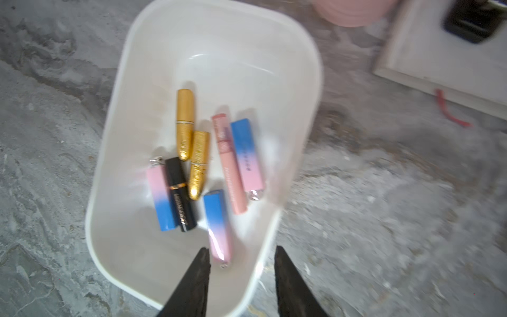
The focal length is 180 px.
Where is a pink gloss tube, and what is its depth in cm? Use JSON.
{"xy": [231, 164], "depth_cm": 18.7}
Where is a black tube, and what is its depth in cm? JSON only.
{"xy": [181, 195], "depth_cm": 20.1}
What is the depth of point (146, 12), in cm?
14.5
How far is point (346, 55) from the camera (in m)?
0.183
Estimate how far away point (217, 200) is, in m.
0.193
